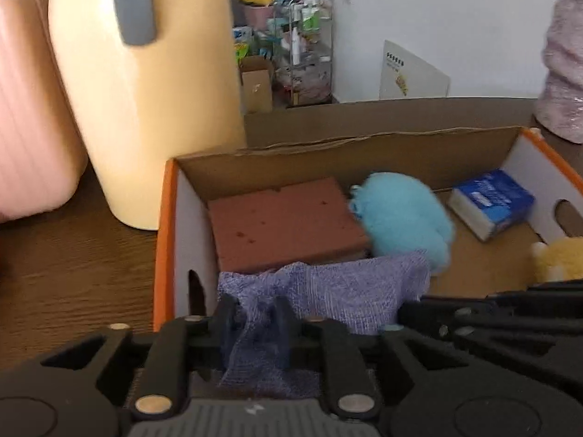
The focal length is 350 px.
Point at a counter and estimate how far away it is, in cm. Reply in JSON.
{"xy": [73, 279], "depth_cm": 25.2}
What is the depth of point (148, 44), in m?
0.177
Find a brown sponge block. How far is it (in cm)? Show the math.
Position in the image: (286, 223)
Endpoints: (215, 240), (352, 215)
Apparent size = √((352 - 215)² + (240 - 215)²) = 139 px
Actual size ≈ 9.7 cm
Depth = focal length · actual size / apparent size = 350 · 9.7 / 139 = 24.4 cm
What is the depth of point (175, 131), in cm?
23.2
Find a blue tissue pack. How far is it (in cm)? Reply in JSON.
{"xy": [491, 204], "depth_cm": 24.3}
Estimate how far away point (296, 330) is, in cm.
10.0
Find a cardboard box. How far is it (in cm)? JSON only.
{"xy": [184, 204], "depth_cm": 22.5}
